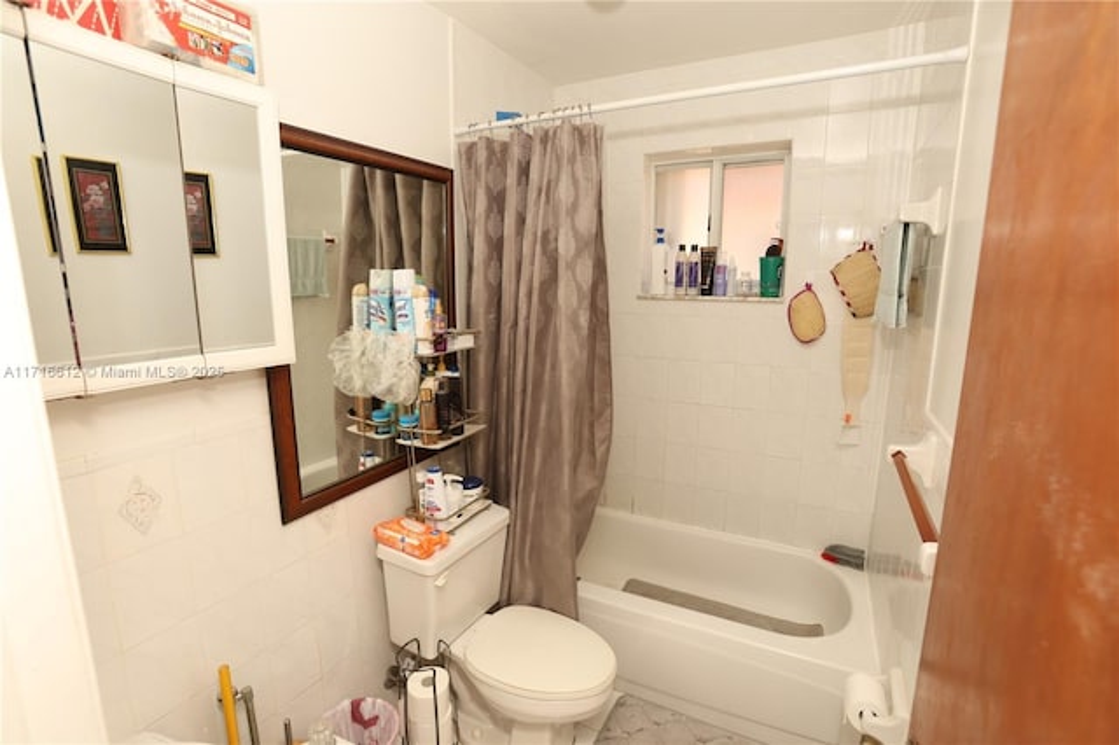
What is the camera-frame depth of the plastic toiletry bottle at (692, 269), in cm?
236.9
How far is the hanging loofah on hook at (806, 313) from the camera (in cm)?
213.5
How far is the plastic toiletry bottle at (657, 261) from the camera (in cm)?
242.0
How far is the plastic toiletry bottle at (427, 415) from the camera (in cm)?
165.2
